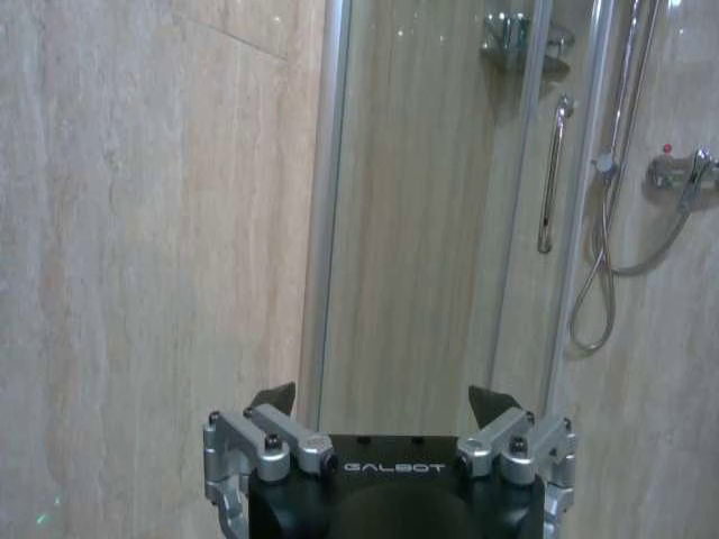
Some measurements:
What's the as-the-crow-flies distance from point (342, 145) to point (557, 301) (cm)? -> 40.9 cm
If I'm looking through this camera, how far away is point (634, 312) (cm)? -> 103.1 cm
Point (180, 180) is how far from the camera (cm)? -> 51.7 cm
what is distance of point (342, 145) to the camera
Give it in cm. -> 67.8 cm
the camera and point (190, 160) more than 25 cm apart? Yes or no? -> yes
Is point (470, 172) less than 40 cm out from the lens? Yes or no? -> no
